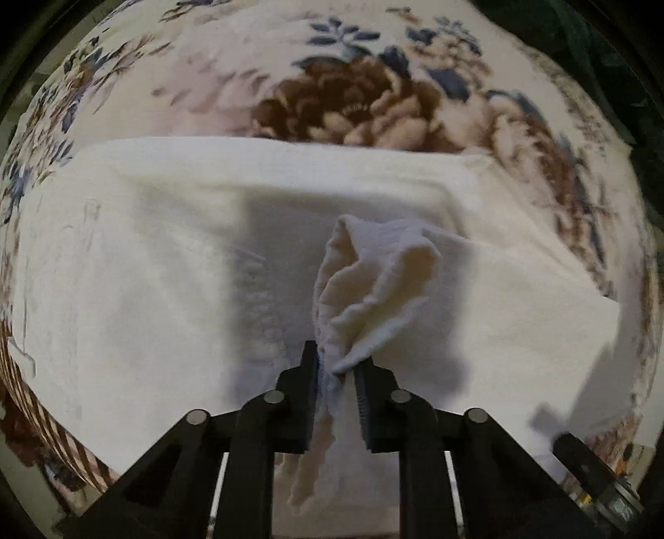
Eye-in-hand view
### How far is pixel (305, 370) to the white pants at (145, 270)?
The 3D distance between pixel (305, 370) and the white pants at (145, 270) comes to 4.1in.

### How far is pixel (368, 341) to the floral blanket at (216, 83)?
The 3D distance between pixel (368, 341) and the floral blanket at (216, 83) comes to 7.6in.

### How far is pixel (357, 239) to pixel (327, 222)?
The 3D distance between pixel (357, 239) and pixel (327, 222) comes to 1.0in.

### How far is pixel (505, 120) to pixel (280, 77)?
The 3D distance between pixel (505, 120) and pixel (280, 77) comes to 7.6in.

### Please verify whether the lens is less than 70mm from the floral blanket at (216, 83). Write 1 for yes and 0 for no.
0

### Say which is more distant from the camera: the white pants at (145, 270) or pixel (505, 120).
Between the white pants at (145, 270) and pixel (505, 120), the greater distance from the camera belongs to pixel (505, 120).

